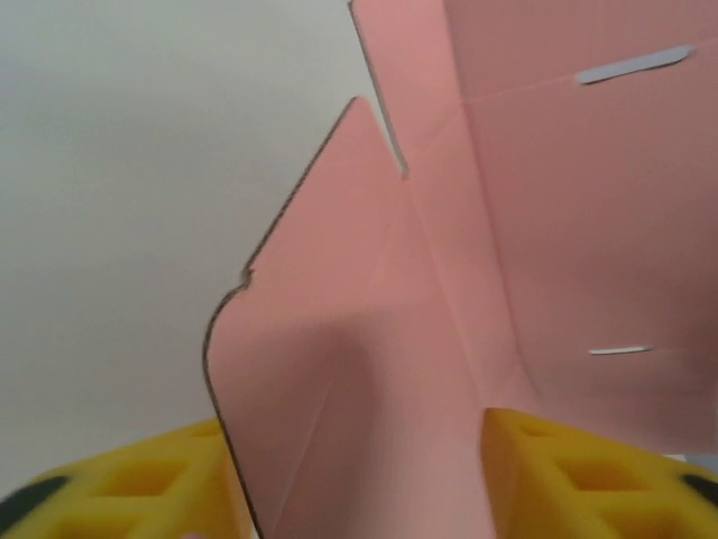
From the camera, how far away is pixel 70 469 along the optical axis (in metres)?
0.067

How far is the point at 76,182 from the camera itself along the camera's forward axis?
23.3 centimetres

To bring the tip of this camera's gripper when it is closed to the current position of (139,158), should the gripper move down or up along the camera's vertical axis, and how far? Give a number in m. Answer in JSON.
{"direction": "up", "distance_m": 0.101}

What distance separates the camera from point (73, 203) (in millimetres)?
228

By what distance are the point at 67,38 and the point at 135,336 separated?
18.8 centimetres

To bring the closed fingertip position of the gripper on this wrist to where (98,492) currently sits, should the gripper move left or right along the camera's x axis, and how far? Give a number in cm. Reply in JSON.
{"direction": "left", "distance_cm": 3.9}

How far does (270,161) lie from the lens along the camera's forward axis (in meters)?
0.329

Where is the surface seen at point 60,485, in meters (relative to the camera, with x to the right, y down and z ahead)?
(-0.043, 0.031, 0.063)

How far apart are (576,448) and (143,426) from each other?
0.200 m

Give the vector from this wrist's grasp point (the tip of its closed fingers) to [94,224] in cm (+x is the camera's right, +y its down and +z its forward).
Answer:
(-14.0, -5.9, 13.8)

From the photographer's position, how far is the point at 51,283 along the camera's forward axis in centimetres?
20.8

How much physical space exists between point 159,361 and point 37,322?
56mm

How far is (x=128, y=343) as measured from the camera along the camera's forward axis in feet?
0.719

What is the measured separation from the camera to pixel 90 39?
10.70 inches

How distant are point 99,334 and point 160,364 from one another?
33mm

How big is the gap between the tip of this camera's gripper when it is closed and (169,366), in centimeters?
16.7

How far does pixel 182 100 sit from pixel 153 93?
0.019 metres

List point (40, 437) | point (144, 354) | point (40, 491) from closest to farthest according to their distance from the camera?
point (40, 491), point (40, 437), point (144, 354)

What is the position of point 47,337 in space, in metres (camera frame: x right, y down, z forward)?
(-0.140, 0.031, 0.199)

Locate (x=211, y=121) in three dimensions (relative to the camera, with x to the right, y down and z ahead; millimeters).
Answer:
(-101, -104, 308)

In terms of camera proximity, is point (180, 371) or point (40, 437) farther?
point (180, 371)

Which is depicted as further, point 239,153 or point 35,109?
point 239,153

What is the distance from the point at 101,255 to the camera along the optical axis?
0.227 m

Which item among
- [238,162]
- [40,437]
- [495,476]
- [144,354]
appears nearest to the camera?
[495,476]

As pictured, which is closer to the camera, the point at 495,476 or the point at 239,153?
the point at 495,476

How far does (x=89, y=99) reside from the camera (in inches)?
10.10

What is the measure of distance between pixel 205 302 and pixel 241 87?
0.183 m
